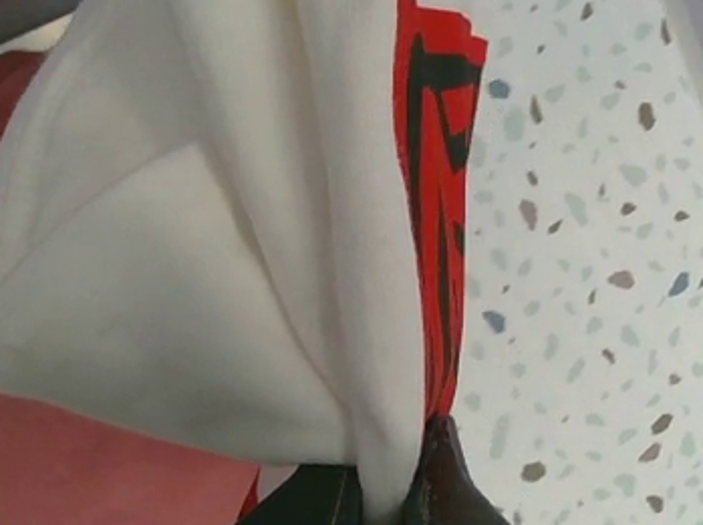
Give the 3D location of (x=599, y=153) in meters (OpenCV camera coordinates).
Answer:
(0.165, -0.072, 0.512)

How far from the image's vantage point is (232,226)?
12.0 cm

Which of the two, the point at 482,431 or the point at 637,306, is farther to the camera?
the point at 637,306

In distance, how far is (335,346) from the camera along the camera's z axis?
4.52 inches

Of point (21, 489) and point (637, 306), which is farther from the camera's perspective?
point (637, 306)

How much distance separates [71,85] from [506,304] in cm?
39.4

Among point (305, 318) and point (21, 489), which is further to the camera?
point (21, 489)

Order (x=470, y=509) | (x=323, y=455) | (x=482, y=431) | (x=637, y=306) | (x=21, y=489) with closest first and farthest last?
(x=470, y=509) → (x=323, y=455) → (x=21, y=489) → (x=482, y=431) → (x=637, y=306)

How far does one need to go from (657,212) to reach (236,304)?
1.565 ft

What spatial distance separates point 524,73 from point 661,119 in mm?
115

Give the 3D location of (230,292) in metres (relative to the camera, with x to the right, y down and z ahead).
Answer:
(-0.018, 0.005, 0.118)

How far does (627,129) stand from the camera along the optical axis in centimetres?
51.9

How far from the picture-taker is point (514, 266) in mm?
498

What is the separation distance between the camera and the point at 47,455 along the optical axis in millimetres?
327

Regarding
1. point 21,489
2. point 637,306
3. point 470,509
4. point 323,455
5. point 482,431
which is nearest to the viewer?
point 470,509

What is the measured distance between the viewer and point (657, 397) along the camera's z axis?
54.7cm

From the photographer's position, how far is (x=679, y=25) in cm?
52.6

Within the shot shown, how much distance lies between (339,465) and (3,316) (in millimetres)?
58

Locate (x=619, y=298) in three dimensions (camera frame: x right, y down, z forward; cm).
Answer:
(18.6, 2.5, 52.8)

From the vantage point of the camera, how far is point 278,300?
11.9 cm

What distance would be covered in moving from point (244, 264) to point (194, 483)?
9.89 inches

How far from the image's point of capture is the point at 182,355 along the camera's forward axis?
12.2 centimetres
